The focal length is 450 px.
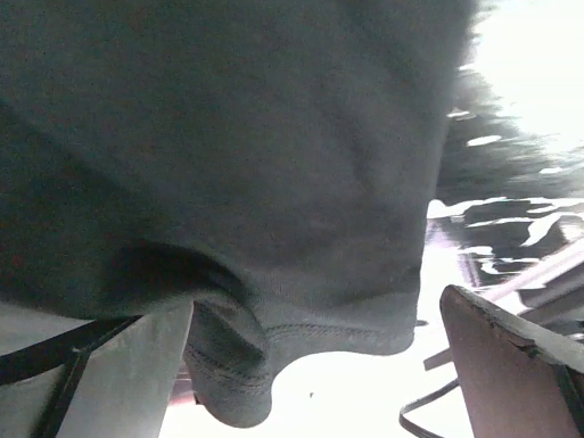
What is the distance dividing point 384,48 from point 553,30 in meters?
0.030

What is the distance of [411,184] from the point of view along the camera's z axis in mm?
115

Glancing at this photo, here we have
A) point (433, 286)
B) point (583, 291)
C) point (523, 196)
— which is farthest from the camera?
point (583, 291)

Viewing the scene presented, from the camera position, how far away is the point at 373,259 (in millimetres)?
144

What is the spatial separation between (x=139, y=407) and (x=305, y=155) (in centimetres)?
7.4

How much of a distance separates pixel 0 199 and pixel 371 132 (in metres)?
0.084

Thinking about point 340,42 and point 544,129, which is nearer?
point 340,42

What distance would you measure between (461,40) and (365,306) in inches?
4.31

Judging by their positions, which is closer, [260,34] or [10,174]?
[260,34]

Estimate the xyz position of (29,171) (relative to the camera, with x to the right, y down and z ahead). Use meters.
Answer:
(-0.056, -0.010, 0.098)

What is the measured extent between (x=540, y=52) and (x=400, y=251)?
7.6 centimetres

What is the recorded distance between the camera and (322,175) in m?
0.107

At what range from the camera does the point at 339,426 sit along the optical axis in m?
0.505

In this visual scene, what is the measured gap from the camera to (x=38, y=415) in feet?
0.234

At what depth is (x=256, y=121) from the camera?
9.1 centimetres

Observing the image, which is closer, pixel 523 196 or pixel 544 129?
pixel 544 129

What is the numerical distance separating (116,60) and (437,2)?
0.177 ft

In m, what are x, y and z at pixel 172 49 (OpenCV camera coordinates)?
(-0.020, -0.028, 0.077)

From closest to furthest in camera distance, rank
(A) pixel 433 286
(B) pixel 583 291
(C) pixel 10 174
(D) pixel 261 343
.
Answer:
(C) pixel 10 174 < (D) pixel 261 343 < (A) pixel 433 286 < (B) pixel 583 291

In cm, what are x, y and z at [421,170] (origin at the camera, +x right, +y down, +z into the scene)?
(3.3, -1.2, 11.0)

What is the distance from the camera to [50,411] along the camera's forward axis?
7.5cm

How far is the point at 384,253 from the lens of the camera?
14.2 cm

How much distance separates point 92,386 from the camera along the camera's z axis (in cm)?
8.8
